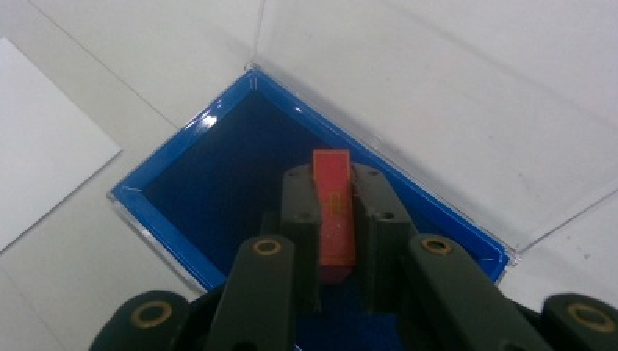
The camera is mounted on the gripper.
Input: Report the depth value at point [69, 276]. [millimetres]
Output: 135 mm.
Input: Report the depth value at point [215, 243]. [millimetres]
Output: 127 mm.
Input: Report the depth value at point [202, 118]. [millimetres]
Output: 146 mm.
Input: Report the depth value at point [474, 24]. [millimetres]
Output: 193 mm.
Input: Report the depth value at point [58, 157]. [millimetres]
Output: 155 mm.
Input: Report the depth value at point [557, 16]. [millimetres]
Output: 197 mm.
